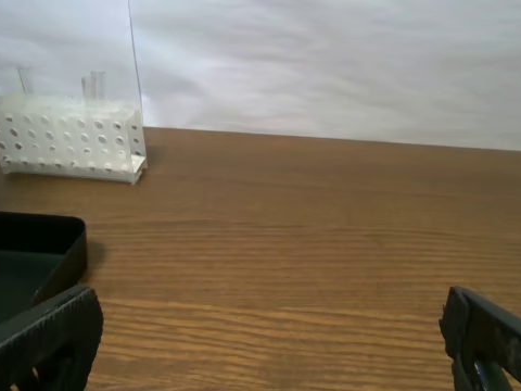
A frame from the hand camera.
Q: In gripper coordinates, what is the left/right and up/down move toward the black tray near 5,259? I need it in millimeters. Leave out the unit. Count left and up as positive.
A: [+256, -136]
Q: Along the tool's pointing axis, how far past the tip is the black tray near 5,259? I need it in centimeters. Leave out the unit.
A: 19.0
